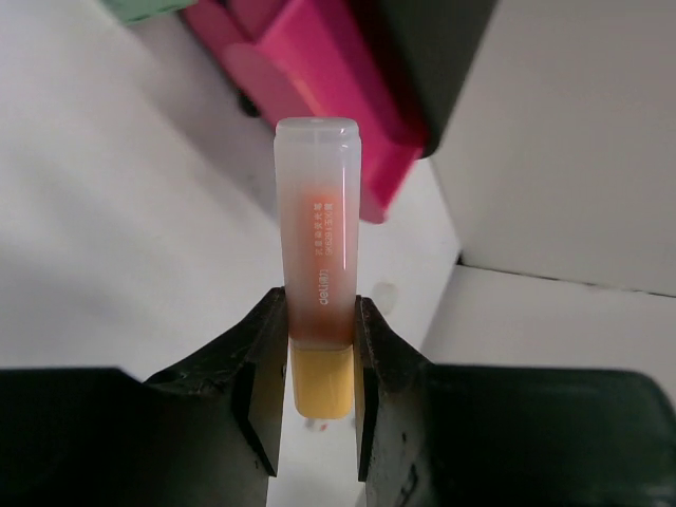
the point at x=115, y=86 depth beyond the point at x=409, y=437: 26 cm.
the point at x=116, y=147 distance from the point at x=608, y=282: 84 cm.
distance camera to the point at x=116, y=147: 31 cm.
